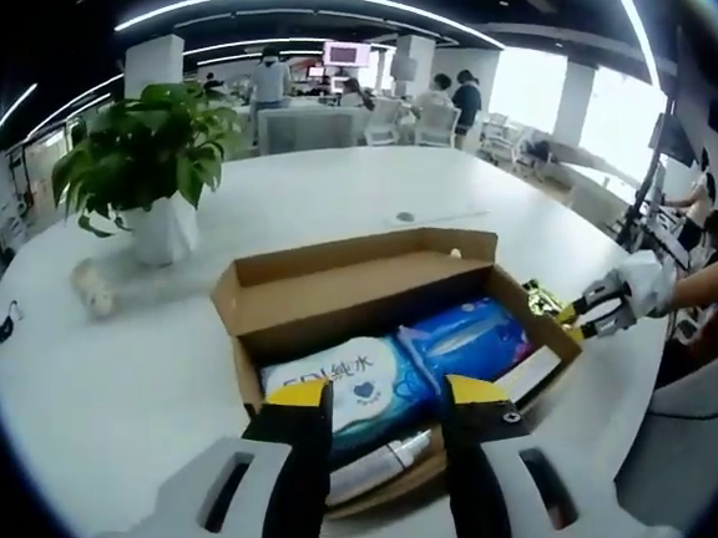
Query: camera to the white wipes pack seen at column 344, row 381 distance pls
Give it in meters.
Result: Roughly 0.197 meters.
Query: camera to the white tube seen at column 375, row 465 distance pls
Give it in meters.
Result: Roughly 0.170 meters.
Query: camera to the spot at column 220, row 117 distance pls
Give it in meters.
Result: Roughly 0.349 meters.
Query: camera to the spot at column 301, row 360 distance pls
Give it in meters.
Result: Roughly 0.216 meters.
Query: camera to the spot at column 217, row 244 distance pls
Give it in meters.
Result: Roughly 0.440 meters.
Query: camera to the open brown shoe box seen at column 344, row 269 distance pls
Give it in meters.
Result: Roughly 0.373 meters.
